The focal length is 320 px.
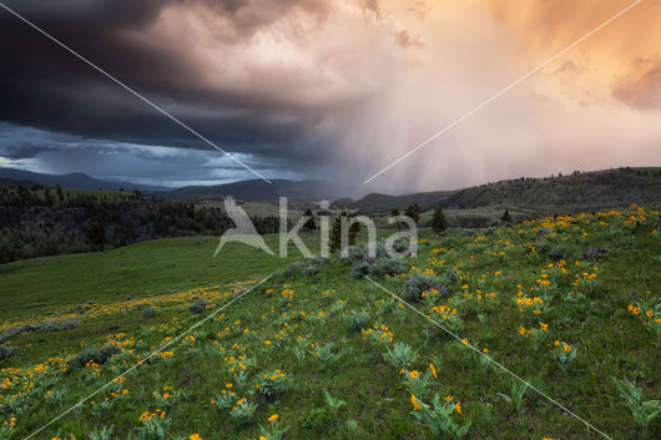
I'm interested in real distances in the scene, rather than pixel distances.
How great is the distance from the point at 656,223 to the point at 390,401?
11.3m

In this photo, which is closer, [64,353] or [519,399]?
[519,399]

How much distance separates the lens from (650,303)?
6.38m

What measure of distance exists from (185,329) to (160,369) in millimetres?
5046

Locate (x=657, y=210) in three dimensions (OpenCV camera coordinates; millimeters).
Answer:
(13026, -325, 13232)

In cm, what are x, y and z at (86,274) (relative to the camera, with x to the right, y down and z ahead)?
(-5276, 1214, 6575)

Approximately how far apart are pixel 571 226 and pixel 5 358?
2816 centimetres

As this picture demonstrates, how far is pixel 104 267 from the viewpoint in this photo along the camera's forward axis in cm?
7104

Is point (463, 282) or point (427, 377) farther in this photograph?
point (463, 282)

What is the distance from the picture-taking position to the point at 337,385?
6066 mm

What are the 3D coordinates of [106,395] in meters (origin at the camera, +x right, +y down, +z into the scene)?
(-5.97, 4.71, 8.01)

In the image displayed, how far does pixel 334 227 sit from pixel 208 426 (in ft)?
160

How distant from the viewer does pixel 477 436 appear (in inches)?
165

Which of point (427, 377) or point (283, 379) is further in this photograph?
point (283, 379)

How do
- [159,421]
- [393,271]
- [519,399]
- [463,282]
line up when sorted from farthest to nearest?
[393,271], [463,282], [159,421], [519,399]

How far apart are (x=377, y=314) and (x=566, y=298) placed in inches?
178

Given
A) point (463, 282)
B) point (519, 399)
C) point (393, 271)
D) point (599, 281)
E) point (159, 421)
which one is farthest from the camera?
point (393, 271)

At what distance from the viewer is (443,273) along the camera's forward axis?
11273 millimetres

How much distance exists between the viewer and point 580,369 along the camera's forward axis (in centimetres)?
513

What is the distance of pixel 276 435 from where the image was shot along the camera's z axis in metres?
4.47

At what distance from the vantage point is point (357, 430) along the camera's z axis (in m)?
4.69

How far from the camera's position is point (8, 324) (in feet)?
98.2

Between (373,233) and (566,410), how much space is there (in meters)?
25.9
